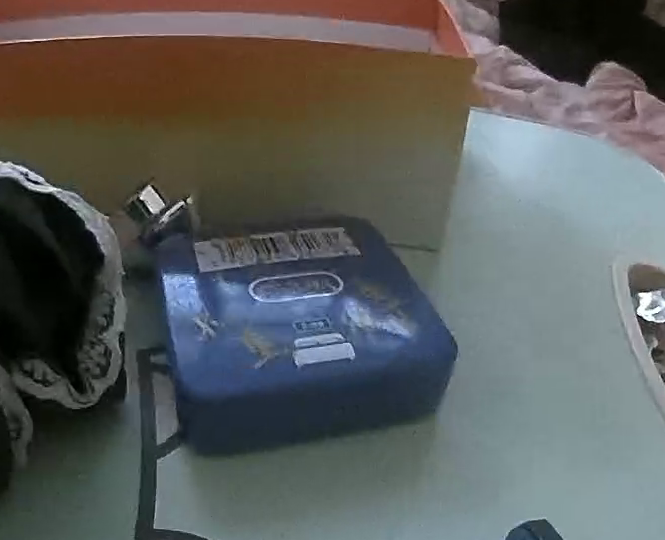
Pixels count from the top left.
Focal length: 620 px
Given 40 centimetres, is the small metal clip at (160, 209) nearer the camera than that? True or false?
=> true
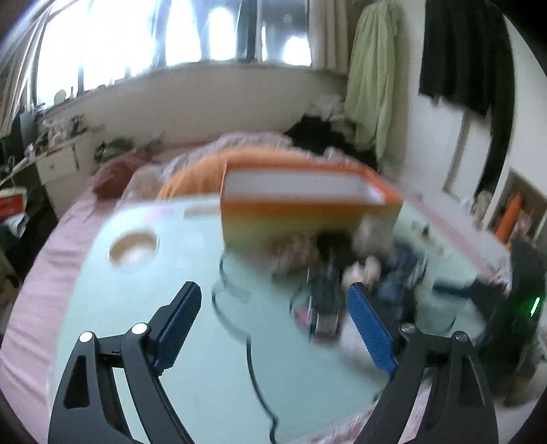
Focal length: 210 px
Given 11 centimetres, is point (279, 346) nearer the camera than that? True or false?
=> false
